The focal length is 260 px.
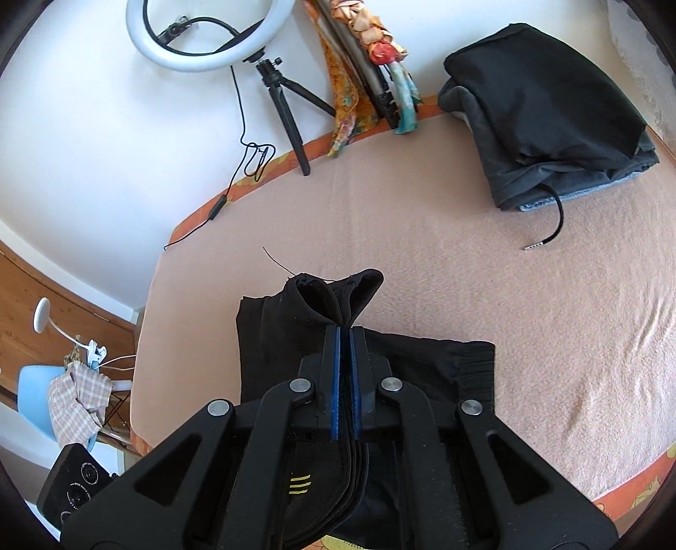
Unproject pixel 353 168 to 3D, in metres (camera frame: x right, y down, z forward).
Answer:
(0.020, -0.145, 0.357)

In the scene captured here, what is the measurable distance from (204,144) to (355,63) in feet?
1.114

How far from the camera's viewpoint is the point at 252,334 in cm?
25.3

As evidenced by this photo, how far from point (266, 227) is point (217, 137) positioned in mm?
240

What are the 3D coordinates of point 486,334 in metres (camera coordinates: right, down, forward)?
(0.115, 0.050, 0.177)

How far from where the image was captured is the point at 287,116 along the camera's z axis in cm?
34.3

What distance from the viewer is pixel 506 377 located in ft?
0.502

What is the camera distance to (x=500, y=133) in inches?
7.39

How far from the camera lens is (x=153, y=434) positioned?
0.303 metres

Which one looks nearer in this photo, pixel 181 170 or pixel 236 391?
pixel 236 391

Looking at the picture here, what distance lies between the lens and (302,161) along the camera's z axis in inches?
15.35

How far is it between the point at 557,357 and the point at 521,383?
35mm

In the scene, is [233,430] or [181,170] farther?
[181,170]

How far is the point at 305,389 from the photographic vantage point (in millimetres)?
72

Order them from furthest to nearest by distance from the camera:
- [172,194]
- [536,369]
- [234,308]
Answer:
[172,194], [234,308], [536,369]

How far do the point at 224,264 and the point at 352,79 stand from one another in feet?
1.181

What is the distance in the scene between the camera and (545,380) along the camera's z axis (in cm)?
13.5

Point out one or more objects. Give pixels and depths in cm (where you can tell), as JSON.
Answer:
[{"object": "pants", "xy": [330, 296]}, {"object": "tripod", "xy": [271, 85], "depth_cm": 31.0}, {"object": "beige bed cover", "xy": [465, 254], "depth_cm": 21.7}]
